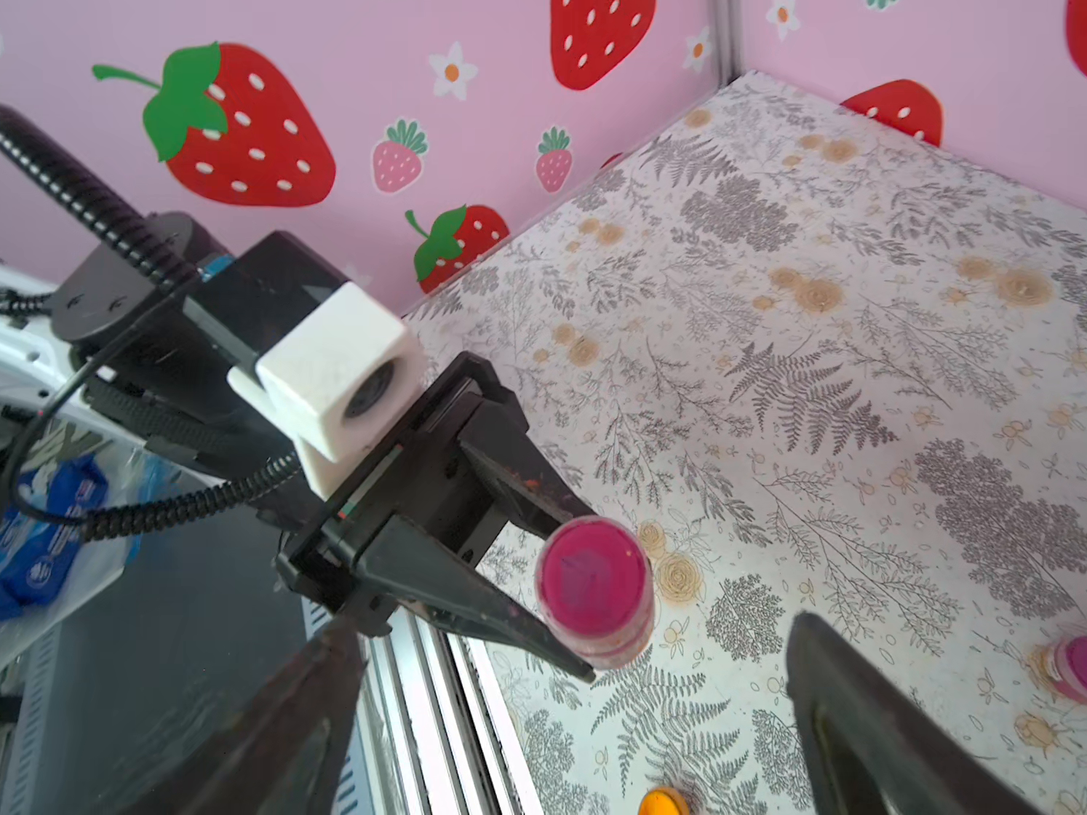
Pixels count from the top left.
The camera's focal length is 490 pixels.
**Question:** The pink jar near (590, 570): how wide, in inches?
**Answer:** My estimate is 1.2 in.

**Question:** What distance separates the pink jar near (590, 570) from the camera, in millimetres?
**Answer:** Depth: 136 mm.

